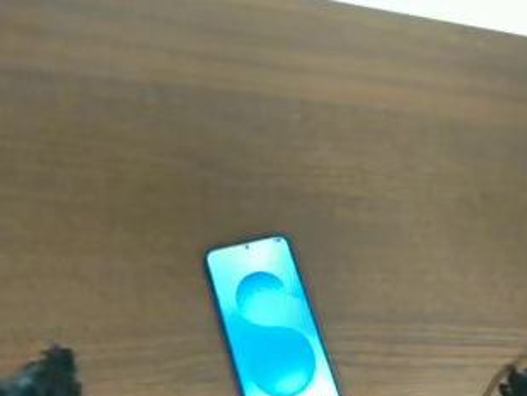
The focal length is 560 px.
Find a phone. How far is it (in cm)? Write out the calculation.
Pixel: (287, 381)
Endpoints: (231, 349), (316, 324)
Size in the image = sqrt((316 - 231)**2 + (349 - 324)**2) = 89 px
Actual size ~ 7.3 cm
Distance = focal length * actual size / size in the image = 560 * 7.3 / 89 = 45.9 cm
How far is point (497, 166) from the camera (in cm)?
61.3
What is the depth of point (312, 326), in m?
0.46
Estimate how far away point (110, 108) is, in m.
0.50
